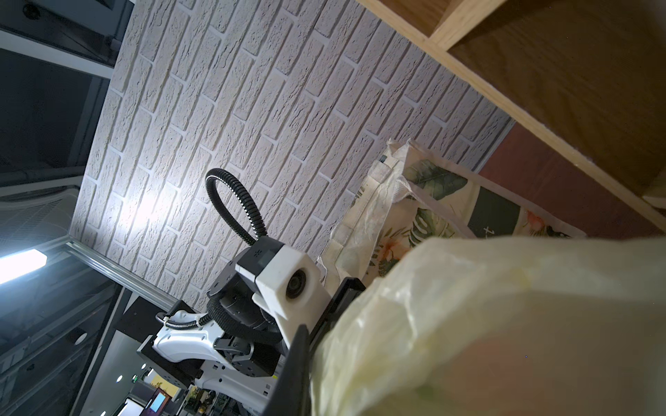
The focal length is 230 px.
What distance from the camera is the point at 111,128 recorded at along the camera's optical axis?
0.668m

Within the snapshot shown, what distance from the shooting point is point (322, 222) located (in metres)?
0.704

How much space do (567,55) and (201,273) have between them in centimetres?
86.8

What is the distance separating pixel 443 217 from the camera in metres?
0.280

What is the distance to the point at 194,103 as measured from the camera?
64.1 centimetres

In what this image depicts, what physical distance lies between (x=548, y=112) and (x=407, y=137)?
0.543 meters

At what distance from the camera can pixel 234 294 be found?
223 millimetres

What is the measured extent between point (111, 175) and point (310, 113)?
0.619m

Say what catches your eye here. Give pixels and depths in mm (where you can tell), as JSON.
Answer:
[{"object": "cream canvas tote", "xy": [415, 201], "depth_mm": 279}, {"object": "bag", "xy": [505, 324]}]

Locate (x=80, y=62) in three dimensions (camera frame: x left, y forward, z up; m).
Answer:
(1.551, 1.524, 0.856)

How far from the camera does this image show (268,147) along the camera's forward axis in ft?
2.167

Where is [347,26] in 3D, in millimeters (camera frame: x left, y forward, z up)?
(-71, 593, 419)

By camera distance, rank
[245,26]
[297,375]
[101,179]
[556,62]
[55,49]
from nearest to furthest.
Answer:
[297,375] → [556,62] → [245,26] → [101,179] → [55,49]

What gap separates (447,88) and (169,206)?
2.790ft

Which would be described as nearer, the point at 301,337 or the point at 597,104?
the point at 301,337

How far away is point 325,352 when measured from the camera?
8.2 centimetres

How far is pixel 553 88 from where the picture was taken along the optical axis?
12.6 centimetres

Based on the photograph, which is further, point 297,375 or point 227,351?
point 227,351
